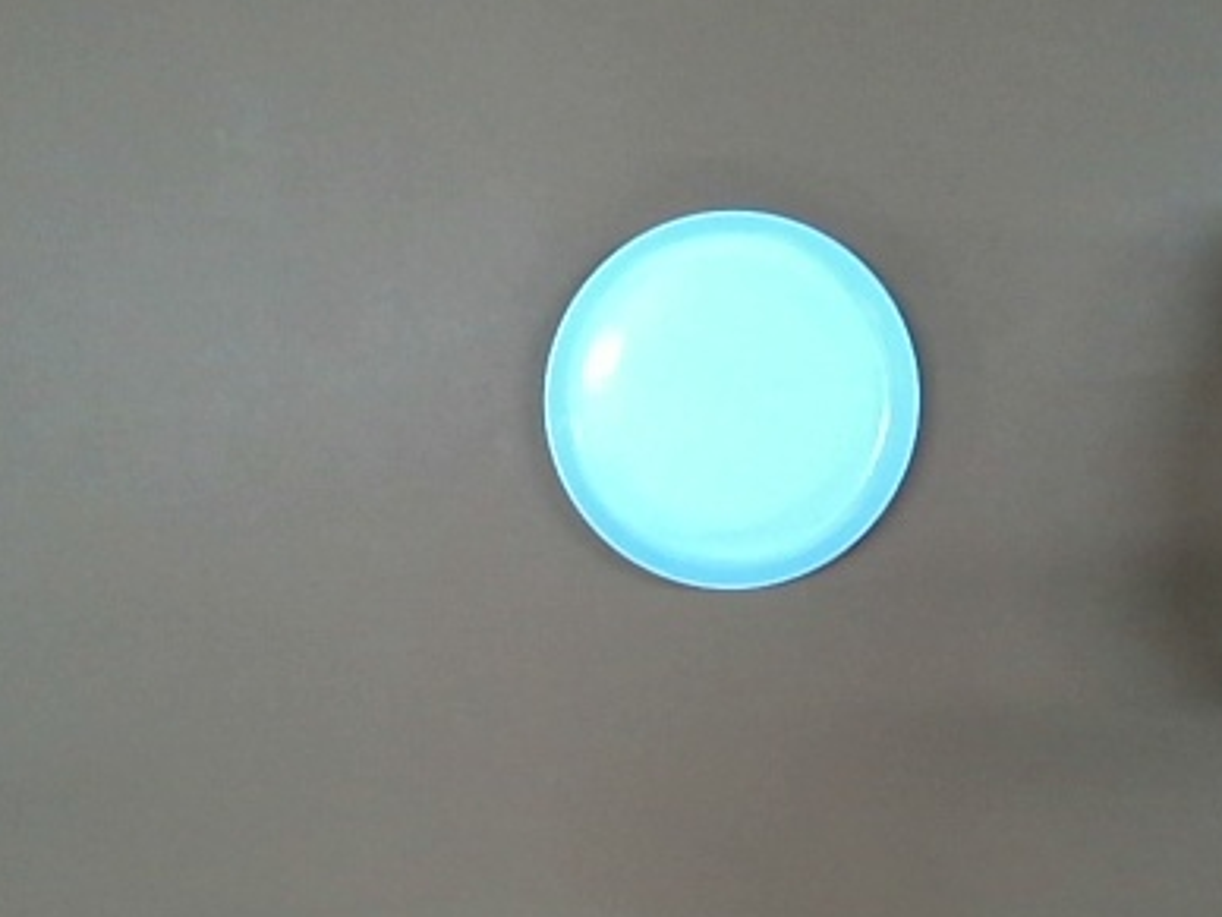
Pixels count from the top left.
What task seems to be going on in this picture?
Unclear, perhaps approaching a plate
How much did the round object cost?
Can't tell from the photo
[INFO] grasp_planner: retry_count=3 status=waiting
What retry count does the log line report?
3
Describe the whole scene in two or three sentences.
A shiny, light blue round plate sits on a plain grey-brown surface, a little right of the centre. Nothing is on the plate, and most of the surface around it is bare. There are dark, blurry patches along the right edge.
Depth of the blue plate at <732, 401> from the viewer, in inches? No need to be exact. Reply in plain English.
In camera coordinates, the blue plate at <732, 401> has a depth of 24 in.
